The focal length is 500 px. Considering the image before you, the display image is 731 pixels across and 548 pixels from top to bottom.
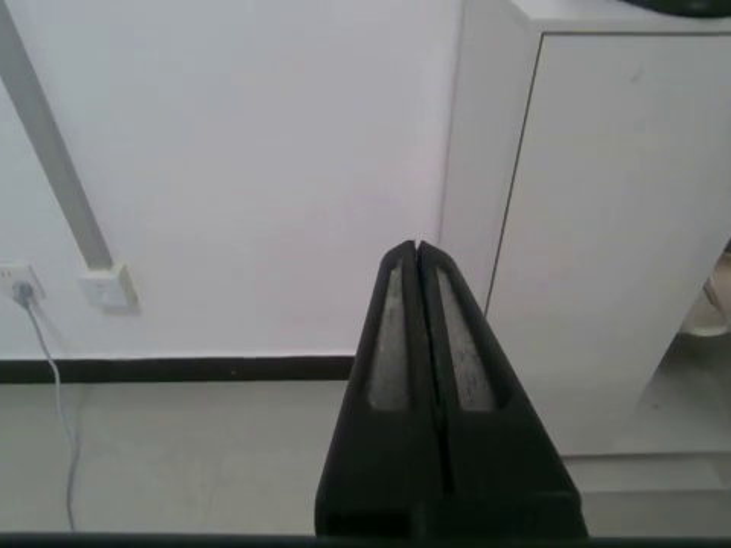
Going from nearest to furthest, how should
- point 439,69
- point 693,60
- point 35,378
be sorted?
1. point 693,60
2. point 439,69
3. point 35,378

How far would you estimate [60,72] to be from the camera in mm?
629

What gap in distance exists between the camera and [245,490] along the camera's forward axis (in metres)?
0.837

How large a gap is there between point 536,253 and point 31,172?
69.1 cm

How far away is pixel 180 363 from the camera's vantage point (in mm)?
941

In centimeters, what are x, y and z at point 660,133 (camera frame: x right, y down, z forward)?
(25.0, -12.0, 41.3)

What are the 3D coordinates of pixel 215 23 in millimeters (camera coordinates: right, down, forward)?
(-181, -303, 601)

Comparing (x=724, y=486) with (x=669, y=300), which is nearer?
(x=669, y=300)

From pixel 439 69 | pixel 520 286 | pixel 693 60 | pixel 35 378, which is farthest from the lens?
pixel 35 378

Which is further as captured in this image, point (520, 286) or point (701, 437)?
point (701, 437)

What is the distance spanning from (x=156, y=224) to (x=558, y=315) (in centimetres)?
59.3

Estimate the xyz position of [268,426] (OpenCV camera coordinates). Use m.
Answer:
(-0.179, 0.283, 0.916)

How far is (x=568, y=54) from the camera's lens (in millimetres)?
366

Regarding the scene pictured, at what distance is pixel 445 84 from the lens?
2.133ft

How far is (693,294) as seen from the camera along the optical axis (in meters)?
0.538

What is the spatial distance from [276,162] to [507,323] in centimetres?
39.3

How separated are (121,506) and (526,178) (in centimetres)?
81.9

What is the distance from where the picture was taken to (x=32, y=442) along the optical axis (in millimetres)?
895

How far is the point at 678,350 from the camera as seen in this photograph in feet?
2.882

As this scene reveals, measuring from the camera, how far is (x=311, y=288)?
0.853 metres

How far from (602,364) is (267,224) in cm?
51.4

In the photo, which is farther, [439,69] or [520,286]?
[439,69]

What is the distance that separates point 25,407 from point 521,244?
96.4 cm
